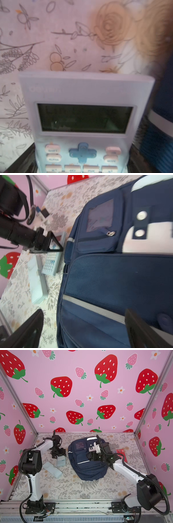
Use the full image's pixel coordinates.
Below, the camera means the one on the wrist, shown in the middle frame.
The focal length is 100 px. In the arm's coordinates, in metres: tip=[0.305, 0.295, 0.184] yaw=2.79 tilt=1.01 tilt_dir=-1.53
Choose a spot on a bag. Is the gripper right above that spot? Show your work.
Bag: at (142, 279)
Where the gripper would land: (110, 311)
Gap right in the image ≈ 0.057 m
Gap up in the image ≈ 0.042 m
Image right, in the arm's axes = (cos(yaw), sin(yaw)) = (cos(2.79), sin(2.79)) = (-0.939, 0.344)
Image up, in the arm's axes = (-sin(yaw), cos(yaw)) = (-0.344, -0.939)
Move = gap right * image right + gap up * image up = 0.057 * (-0.939, 0.344) + 0.042 * (-0.344, -0.939) = (-0.068, -0.020) m
Goal = tip + move = (0.305, 0.295) + (-0.068, -0.020) = (0.237, 0.275) m
Distance to move = sqrt((-0.068)^2 + (-0.020)^2) = 0.071 m
Lined up (within 0.02 m)? 0.071 >= 0.02, so no
